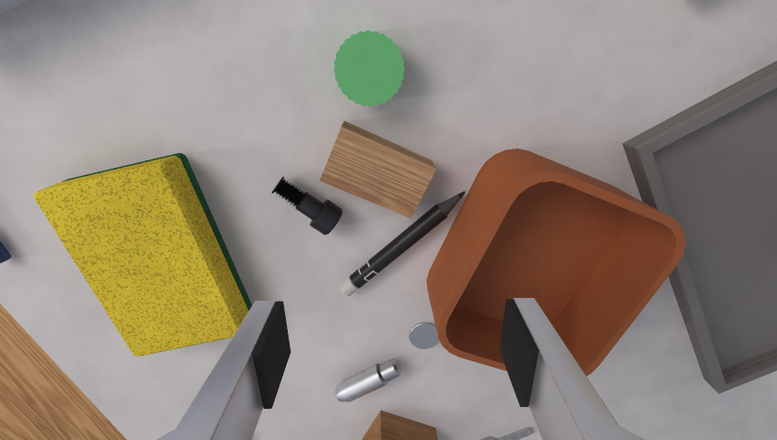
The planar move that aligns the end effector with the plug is 2 centimeters to the left and 13 centimeters down.
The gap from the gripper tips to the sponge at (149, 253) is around 17 centimeters.
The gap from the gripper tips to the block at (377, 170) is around 10 centimeters.
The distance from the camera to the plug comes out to 27 centimeters.
